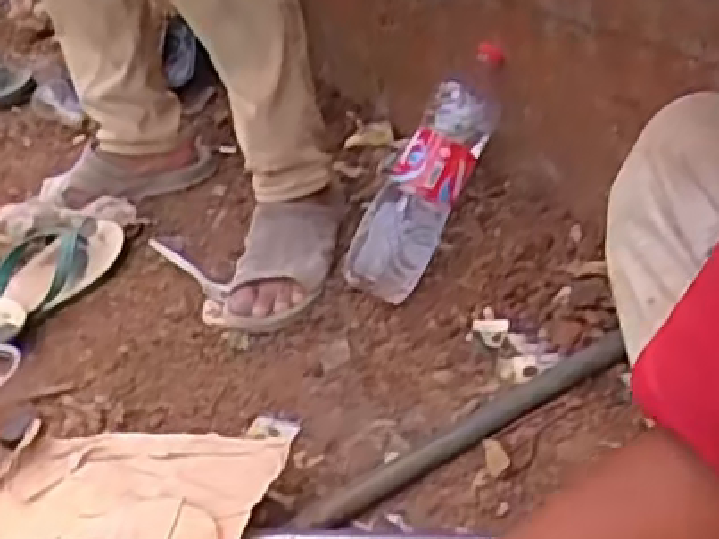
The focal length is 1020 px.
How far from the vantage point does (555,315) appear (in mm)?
1085

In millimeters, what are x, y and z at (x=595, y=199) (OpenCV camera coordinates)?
(274, -82, 1172)

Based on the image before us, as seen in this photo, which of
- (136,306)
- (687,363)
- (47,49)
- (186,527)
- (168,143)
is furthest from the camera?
(47,49)

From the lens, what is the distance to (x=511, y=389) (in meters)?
0.99

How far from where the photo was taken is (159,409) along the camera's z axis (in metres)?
1.07

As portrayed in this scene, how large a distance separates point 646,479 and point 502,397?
1.788 ft

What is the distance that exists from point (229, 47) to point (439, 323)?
380mm

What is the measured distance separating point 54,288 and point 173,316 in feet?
0.55

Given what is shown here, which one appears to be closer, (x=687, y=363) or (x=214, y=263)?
(x=687, y=363)

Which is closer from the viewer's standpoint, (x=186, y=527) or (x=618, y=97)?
(x=186, y=527)

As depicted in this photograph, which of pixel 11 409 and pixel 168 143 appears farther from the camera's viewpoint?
pixel 168 143

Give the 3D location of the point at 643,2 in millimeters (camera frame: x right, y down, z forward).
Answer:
(292, -275, 1034)

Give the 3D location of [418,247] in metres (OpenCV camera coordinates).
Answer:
(0.069, -0.026, 1.185)

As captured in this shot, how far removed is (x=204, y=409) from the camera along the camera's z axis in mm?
1025

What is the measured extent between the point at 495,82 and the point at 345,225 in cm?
24.8

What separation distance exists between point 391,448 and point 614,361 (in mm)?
239

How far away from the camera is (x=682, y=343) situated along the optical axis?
41.9 centimetres

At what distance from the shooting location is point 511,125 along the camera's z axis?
3.972 ft

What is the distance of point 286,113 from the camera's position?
1155mm

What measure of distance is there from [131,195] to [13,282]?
20.2 cm

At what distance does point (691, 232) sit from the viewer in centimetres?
52.1

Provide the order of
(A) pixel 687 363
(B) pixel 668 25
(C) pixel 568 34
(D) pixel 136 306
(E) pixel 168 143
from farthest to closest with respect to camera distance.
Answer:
(E) pixel 168 143, (D) pixel 136 306, (C) pixel 568 34, (B) pixel 668 25, (A) pixel 687 363

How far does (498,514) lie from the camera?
0.85 m
